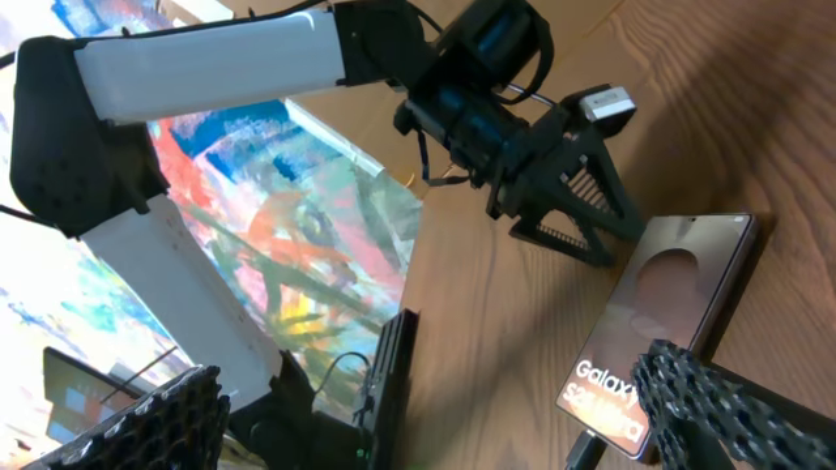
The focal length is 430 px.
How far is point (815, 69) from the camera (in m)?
0.289
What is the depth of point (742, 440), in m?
0.063
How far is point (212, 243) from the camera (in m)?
1.161
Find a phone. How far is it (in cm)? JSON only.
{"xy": [674, 285], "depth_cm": 27.3}
